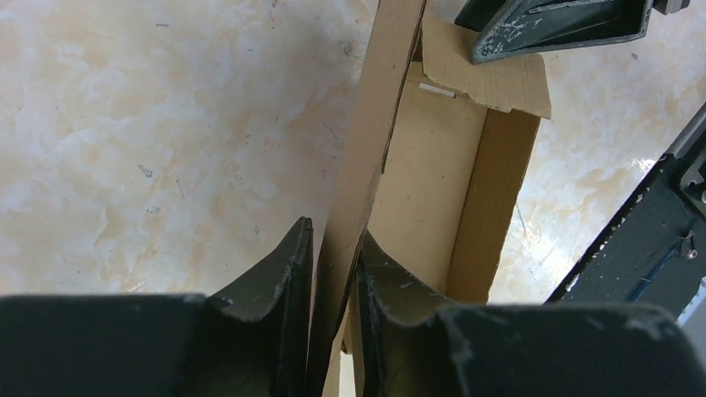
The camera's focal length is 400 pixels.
How far apart are the fingertips and the box @ (447, 113) (m)?
=> About 0.176 m from the box @ (447, 113).
